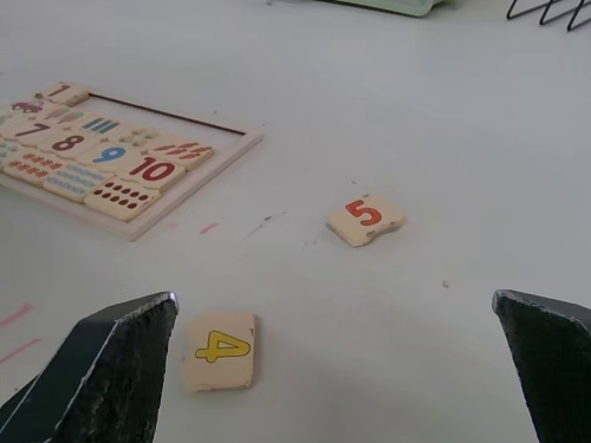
Hit the puzzle board at pixel (34, 161) sideways toward the nearest side edge of the frame. Which way is that, right or left? Answer: left
Suppose a fan blew on the puzzle board at pixel (34, 161) from the side that faces the centre of the picture. Which way would it get pushed, left or right? Answer: left
